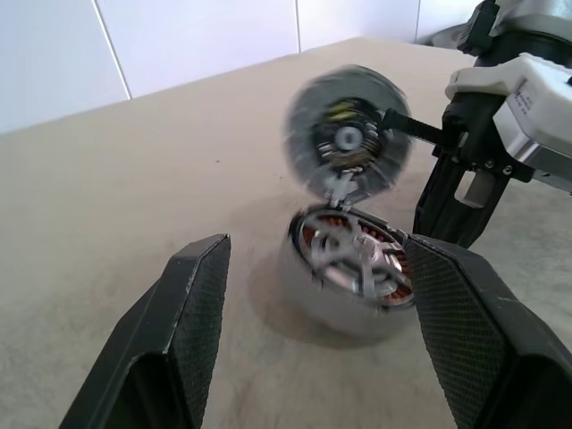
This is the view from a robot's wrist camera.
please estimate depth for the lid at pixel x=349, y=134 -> 20.1 cm
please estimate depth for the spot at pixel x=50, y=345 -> 20.4 cm
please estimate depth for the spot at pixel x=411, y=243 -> 10.1 cm
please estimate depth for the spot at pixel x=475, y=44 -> 19.5 cm
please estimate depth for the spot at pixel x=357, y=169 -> 21.2 cm
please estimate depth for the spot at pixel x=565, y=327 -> 19.0 cm
